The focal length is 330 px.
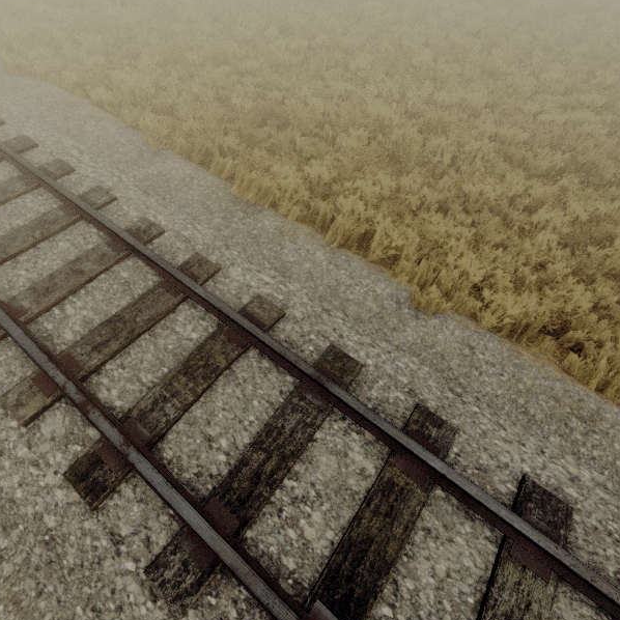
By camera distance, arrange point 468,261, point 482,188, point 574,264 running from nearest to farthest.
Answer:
point 468,261 < point 574,264 < point 482,188

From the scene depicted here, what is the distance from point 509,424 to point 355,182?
4.20 m

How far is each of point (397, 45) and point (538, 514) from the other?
11927 millimetres

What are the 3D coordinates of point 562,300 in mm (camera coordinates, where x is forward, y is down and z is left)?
(4520, -138, -3403)

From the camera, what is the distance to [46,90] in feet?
22.8

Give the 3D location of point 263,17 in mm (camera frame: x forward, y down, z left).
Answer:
(11555, -10438, 1649)

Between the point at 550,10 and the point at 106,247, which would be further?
the point at 550,10

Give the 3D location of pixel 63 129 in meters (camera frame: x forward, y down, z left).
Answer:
(6.11, -3.41, 4.64)

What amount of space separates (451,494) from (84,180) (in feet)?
20.8

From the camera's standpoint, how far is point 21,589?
2.58 meters

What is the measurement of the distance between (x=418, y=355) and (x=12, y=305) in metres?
4.67

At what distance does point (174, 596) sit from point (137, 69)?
10548mm

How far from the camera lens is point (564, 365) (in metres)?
4.33

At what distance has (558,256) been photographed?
546cm

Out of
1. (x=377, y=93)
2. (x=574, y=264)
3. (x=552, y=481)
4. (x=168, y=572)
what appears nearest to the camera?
(x=168, y=572)

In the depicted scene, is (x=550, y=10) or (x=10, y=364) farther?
(x=550, y=10)

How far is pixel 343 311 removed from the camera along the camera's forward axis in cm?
421

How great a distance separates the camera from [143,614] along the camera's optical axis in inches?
96.2

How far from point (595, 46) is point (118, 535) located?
16.1m

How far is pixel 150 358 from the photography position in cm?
354

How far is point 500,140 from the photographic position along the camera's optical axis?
25.2ft

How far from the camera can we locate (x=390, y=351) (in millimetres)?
3837

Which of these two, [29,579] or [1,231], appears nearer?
[29,579]
